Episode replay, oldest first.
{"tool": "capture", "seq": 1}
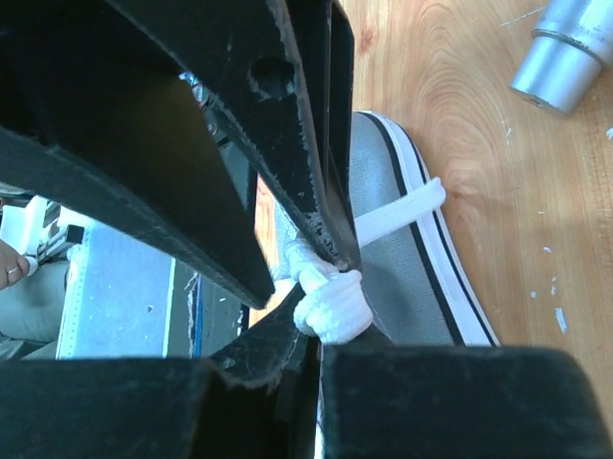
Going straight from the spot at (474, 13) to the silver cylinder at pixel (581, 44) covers 8.2 cm.
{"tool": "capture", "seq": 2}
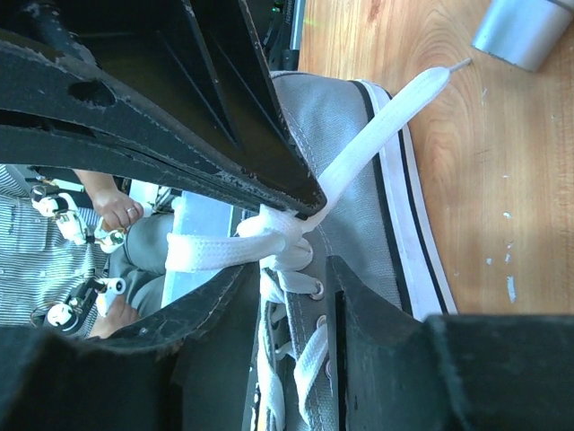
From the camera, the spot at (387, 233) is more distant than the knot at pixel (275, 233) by 2.7 cm.
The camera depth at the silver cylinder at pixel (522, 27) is 12.0 cm.
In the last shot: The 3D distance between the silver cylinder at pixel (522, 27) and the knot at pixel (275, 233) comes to 10.6 cm.
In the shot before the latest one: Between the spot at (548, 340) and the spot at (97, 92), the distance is 16.0 cm.
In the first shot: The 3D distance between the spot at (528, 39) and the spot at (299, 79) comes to 15.0 cm.
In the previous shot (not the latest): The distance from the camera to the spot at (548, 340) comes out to 15.0 cm.
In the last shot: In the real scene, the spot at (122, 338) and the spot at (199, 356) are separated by 1.4 cm, point to point.
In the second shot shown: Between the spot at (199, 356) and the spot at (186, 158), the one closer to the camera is the spot at (199, 356).
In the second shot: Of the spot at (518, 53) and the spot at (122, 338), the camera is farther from the spot at (518, 53).
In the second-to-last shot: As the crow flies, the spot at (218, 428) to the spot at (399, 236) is 14.0 cm.
